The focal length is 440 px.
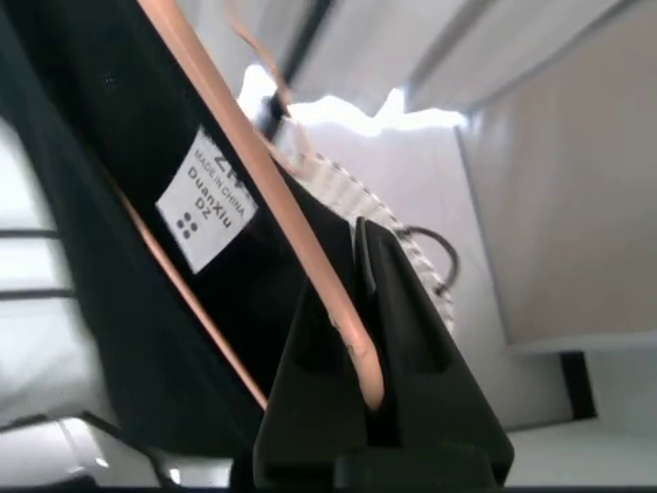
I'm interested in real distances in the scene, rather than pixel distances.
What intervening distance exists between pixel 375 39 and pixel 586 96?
22.01 inches

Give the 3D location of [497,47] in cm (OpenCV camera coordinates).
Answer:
(43.0, -50.7, 113.7)

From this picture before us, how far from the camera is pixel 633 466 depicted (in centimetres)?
97.2

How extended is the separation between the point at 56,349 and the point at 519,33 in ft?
4.282

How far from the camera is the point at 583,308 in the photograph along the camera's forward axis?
116.6cm

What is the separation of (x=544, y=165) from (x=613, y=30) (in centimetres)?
35.1

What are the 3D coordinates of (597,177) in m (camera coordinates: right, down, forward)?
(0.674, -0.174, 1.126)

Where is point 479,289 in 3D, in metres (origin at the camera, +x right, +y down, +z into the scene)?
(0.476, 0.136, 1.415)

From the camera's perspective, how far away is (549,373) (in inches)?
56.31

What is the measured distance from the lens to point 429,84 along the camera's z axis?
1.273 metres

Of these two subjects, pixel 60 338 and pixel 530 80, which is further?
pixel 530 80

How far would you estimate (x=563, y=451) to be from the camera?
3.658ft

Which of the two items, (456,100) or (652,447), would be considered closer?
(652,447)

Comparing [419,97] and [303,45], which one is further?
[419,97]

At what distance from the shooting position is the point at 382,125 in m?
1.399

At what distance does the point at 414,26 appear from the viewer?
1.024 meters

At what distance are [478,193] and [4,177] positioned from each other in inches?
52.02

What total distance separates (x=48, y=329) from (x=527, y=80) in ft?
4.572

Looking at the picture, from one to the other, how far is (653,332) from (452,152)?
30.11 inches

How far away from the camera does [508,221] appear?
4.517ft

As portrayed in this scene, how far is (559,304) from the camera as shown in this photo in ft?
4.044
